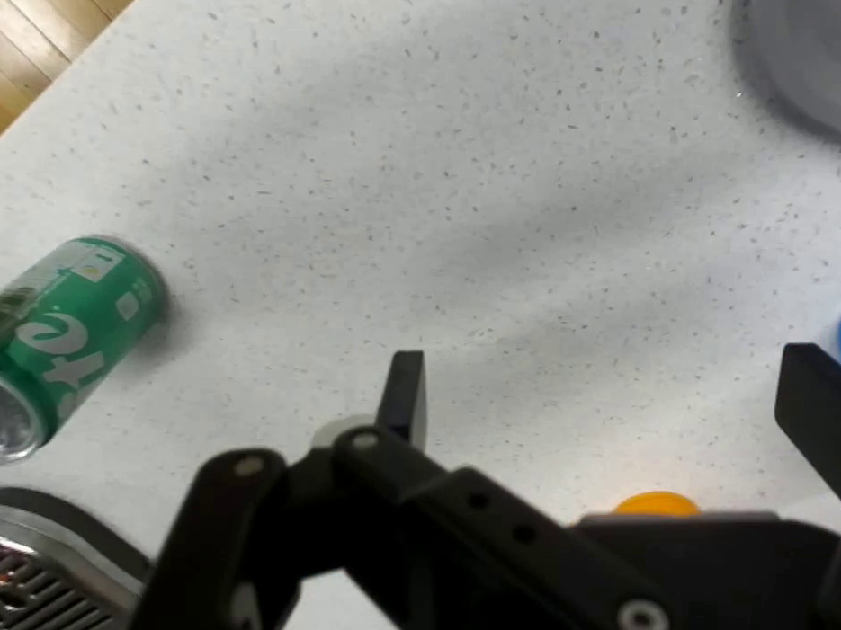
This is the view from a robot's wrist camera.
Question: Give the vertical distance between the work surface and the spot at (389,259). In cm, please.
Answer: 0.0 centimetres.

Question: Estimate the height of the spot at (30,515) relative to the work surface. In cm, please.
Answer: 2.1 centimetres.

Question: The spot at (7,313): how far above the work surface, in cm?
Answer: 7.2 centimetres.

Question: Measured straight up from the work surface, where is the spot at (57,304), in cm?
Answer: 5.9 centimetres.

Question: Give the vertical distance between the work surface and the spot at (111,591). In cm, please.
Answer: 3.6 centimetres.

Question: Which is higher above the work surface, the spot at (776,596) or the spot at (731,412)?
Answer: The spot at (776,596).

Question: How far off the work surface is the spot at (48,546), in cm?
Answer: 3.4 centimetres.

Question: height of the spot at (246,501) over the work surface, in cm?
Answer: 21.7 centimetres.

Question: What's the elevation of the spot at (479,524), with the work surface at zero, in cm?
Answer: 22.4 centimetres.

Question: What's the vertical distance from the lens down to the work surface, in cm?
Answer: 27.9 centimetres.

